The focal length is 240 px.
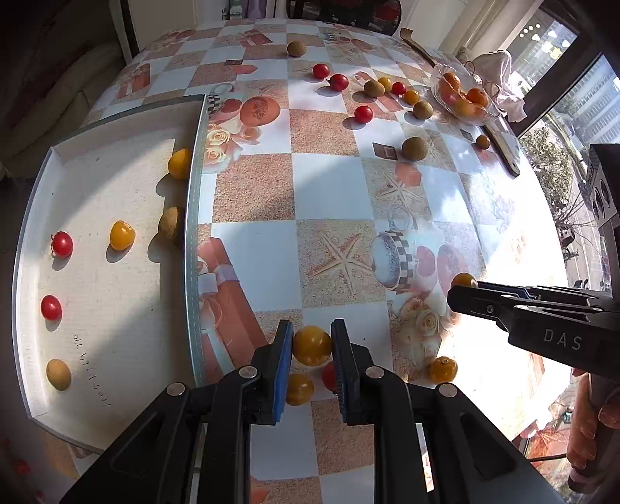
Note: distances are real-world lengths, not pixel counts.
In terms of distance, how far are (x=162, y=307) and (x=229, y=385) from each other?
104mm

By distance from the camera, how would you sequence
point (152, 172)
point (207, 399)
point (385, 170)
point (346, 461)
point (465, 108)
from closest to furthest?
point (207, 399) < point (346, 461) < point (152, 172) < point (385, 170) < point (465, 108)

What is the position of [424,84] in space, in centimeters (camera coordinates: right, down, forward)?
(18.5, -29.6, 27.8)

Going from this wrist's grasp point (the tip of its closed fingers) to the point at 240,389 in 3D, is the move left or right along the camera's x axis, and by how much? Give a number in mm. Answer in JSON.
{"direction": "left", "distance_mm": 23}

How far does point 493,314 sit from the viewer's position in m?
0.111

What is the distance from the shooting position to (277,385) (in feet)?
0.250

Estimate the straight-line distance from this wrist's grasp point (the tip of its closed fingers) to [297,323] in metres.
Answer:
0.028

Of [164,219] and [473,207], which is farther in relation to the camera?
[473,207]

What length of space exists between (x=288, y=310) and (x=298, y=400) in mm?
60

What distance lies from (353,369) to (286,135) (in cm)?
19.8

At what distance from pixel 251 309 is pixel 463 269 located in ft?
0.606

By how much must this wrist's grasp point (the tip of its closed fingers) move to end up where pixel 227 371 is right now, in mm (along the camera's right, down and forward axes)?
(-56, 36, 10)

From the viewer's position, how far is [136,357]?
0.126 metres

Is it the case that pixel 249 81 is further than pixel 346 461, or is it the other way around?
pixel 249 81

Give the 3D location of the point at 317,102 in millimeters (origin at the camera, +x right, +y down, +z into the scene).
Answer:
(6, -176, 217)

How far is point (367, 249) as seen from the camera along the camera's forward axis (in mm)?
178

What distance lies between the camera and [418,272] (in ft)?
0.592

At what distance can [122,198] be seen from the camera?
0.498 ft

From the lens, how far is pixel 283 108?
207mm

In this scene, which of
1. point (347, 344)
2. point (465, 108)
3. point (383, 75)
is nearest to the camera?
point (347, 344)

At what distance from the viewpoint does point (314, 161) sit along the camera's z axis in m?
0.192

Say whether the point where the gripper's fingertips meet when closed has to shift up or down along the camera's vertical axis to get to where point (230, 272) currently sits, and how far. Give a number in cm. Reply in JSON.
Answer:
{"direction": "up", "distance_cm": 2.9}

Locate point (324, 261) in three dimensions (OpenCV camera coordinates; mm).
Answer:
(9, -2, 170)

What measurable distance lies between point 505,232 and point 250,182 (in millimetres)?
284

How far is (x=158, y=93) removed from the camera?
196 mm

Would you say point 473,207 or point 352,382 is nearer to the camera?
point 352,382

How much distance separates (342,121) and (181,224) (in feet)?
0.603
